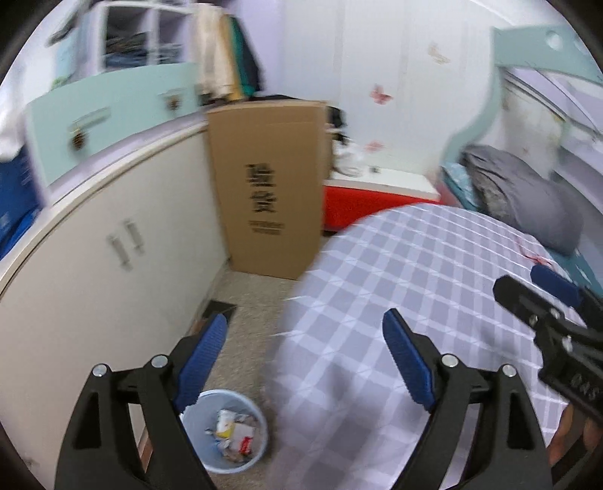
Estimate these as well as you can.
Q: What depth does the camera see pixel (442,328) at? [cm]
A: Pixel (442,328) sits about 19.4 centimeters away.
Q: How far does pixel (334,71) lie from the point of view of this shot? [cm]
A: Close to 106.4 centimeters.
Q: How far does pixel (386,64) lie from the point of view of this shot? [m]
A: About 0.972 meters from the camera.
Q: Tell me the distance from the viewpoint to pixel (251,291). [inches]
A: Roughly 44.6 inches from the viewpoint.
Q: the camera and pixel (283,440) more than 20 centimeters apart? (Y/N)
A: N.
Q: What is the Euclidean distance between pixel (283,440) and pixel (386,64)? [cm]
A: Approximately 159.7 centimeters.
